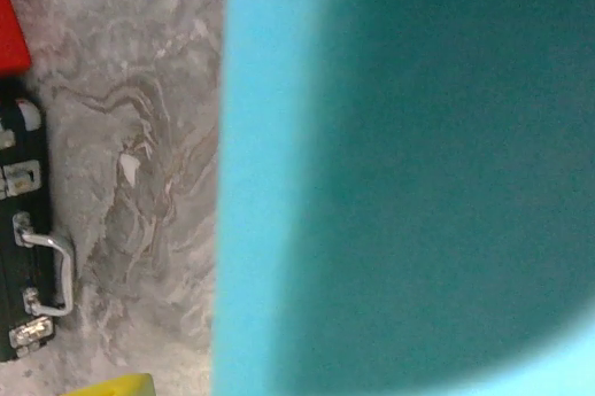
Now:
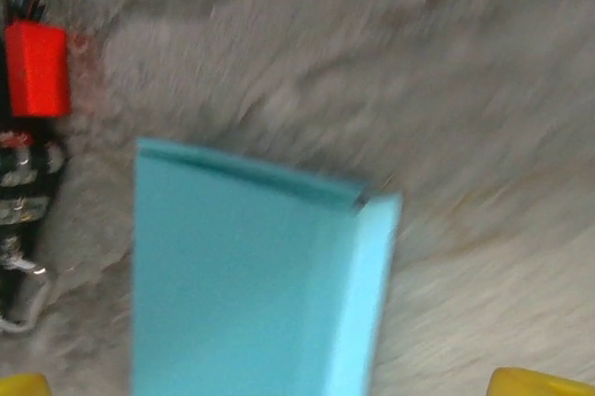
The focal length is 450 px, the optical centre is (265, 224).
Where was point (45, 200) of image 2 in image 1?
[35, 164]
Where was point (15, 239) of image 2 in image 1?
[23, 214]
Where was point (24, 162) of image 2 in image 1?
out of view
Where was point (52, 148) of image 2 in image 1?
[23, 104]
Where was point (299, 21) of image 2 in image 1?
out of view
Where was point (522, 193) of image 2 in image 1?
out of view
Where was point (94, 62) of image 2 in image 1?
out of view
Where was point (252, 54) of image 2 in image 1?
out of view
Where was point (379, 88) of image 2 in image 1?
out of view
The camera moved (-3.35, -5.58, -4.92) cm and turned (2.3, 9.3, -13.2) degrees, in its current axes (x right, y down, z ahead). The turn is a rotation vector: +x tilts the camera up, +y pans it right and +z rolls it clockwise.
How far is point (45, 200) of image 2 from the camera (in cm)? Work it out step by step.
Match in image 1: (35, 164)
Lens distortion: small
Without the rotation = (35, 164) rotated by (-2.3, -9.3, 13.2) degrees = (-43, 113)
Shift in x = -43 - 45 = -88 px
Pixels from centre = -43 - 265 = -308 px
Depth = (focal length × move right - pixels from centre × move ahead) / shift = (450 × (-3.35) - (-308) × (-4.92)) / (-88) = (-1507.5 - 1515.36) / (-88) = -3022.86 / (-88) = 34.4 cm
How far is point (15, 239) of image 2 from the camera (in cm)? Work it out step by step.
Match in image 1: (23, 214)
Lens distortion: small
Without the rotation = (23, 214) rotated by (-2.3, -9.3, 13.2) degrees = (-72, 162)
Shift in x = -72 - 15 = -87 px
Pixels from centre = -72 - 265 = -337 px
Depth = (focal length × move right - pixels from centre × move ahead) / shift = (450 × (-3.35) - (-337) × (-4.92)) / (-87) = (-1507.5 - 1658.04) / (-87) = -3165.54 / (-87) = 36.4 cm
